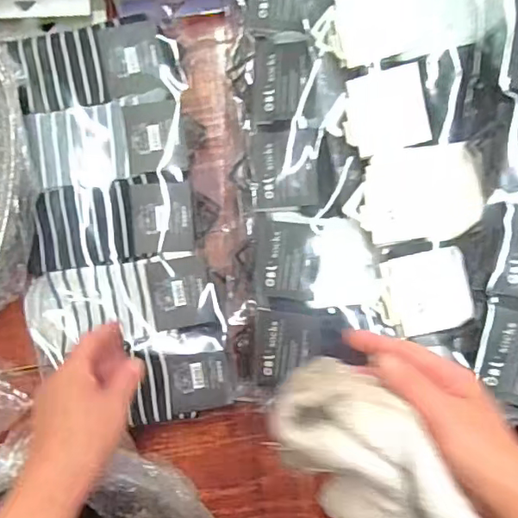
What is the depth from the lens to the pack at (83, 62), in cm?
55.1
